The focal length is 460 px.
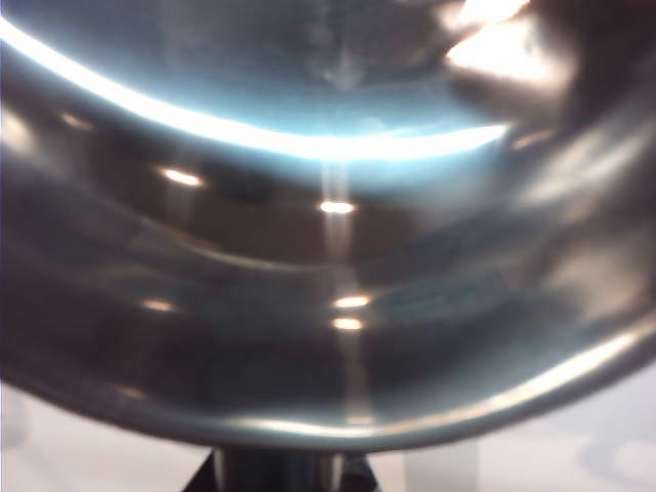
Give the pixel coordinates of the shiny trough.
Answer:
[328, 257]

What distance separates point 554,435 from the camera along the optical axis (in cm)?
13.0

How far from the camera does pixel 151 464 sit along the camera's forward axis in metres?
0.163

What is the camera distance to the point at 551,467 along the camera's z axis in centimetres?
13.7

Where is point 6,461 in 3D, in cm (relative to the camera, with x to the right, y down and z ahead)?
(-12.4, 8.3, 17.6)

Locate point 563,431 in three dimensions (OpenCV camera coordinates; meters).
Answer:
(0.063, 0.051, 0.129)

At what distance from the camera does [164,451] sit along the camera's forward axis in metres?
0.158

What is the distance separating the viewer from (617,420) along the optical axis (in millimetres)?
125

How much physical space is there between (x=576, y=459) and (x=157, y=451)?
0.132m

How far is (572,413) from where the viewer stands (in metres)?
0.126

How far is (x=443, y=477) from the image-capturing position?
0.476 ft

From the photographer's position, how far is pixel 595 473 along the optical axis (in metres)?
0.135
